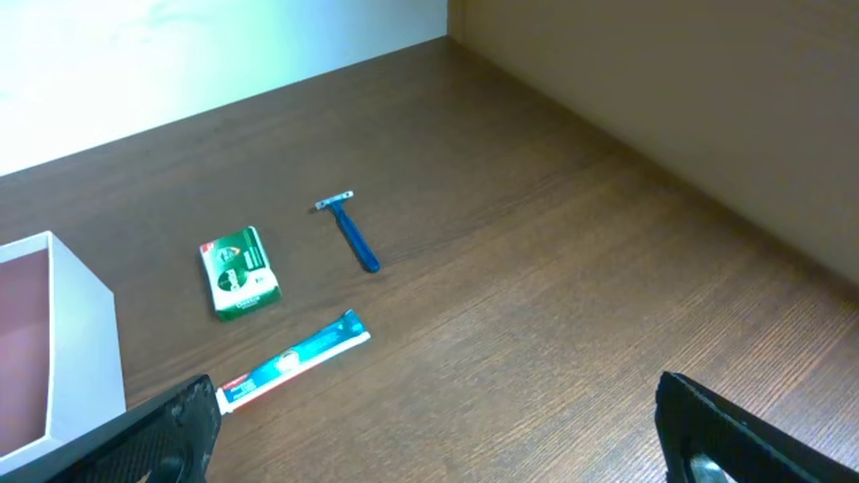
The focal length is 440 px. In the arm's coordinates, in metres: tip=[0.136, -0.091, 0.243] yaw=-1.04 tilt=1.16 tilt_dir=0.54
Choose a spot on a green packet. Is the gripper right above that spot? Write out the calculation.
Green packet: at (243, 282)
Going straight down, the gripper lands: below the image
Error right in the image ≈ -0.175 m
Error up in the image ≈ 0.200 m
Image right, in the arm's axes = (cos(yaw), sin(yaw)) = (cos(-1.04), sin(-1.04)) = (0.506, -0.862)
Image up, in the arm's axes = (-sin(yaw), cos(yaw)) = (0.862, 0.506)
Move = error right * image right + error up * image up = -0.175 * (0.506, -0.862) + 0.200 * (0.862, 0.506) = (0.084, 0.252) m
New position = tip + move = (0.136, -0.091) + (0.084, 0.252) = (0.220, 0.161) m
Length of the move = sqrt(0.084^2 + 0.252^2) = 0.266 m
Lined up (within 0.02 m)? 0.266 >= 0.02, so no
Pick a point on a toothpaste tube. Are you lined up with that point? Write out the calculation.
Toothpaste tube: at (344, 334)
Going straight down, the gripper lands: below the image
Error right in the image ≈ -0.078 m
Error up in the image ≈ 0.156 m
Image right, in the arm's axes = (cos(yaw), sin(yaw)) = (cos(-1.04), sin(-1.04)) = (0.506, -0.862)
Image up, in the arm's axes = (-sin(yaw), cos(yaw)) = (0.862, 0.506)
Move = error right * image right + error up * image up = -0.078 * (0.506, -0.862) + 0.156 * (0.862, 0.506) = (0.095, 0.146) m
New position = tip + move = (0.136, -0.091) + (0.095, 0.146) = (0.231, 0.055) m
Length of the move = sqrt(0.095^2 + 0.146^2) = 0.174 m
Lined up (within 0.02 m)? 0.174 >= 0.02, so no
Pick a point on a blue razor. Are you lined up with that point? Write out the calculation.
Blue razor: at (332, 201)
Going straight down, the gripper lands: below the image
Error right in the image ≈ -0.114 m
Error up in the image ≈ 0.327 m
Image right, in the arm's axes = (cos(yaw), sin(yaw)) = (cos(-1.04), sin(-1.04)) = (0.506, -0.862)
Image up, in the arm's axes = (-sin(yaw), cos(yaw)) = (0.862, 0.506)
Move = error right * image right + error up * image up = -0.114 * (0.506, -0.862) + 0.327 * (0.862, 0.506) = (0.224, 0.264) m
New position = tip + move = (0.136, -0.091) + (0.224, 0.264) = (0.360, 0.173) m
Length of the move = sqrt(0.224^2 + 0.264^2) = 0.346 m
Lined up (within 0.02 m)? 0.346 >= 0.02, so no
